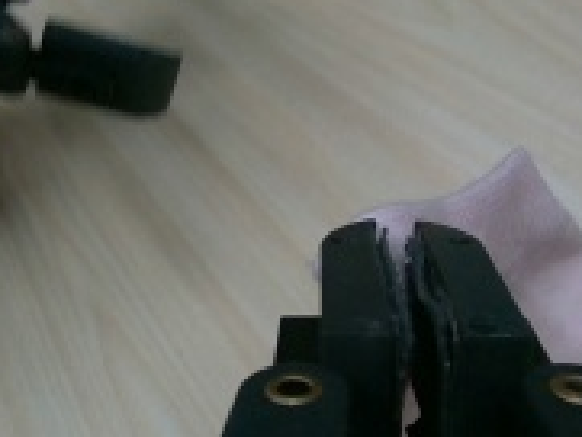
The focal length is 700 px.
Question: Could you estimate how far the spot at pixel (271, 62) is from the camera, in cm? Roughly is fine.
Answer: approximately 29 cm

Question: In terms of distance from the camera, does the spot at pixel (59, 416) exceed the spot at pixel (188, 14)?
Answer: no

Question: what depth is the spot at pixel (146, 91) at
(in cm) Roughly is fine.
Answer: approximately 22 cm

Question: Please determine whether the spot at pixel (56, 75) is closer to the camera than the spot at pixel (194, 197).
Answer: yes

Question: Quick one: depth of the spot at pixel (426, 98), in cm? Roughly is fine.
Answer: approximately 25 cm

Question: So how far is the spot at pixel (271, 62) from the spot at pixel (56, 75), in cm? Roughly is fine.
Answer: approximately 10 cm

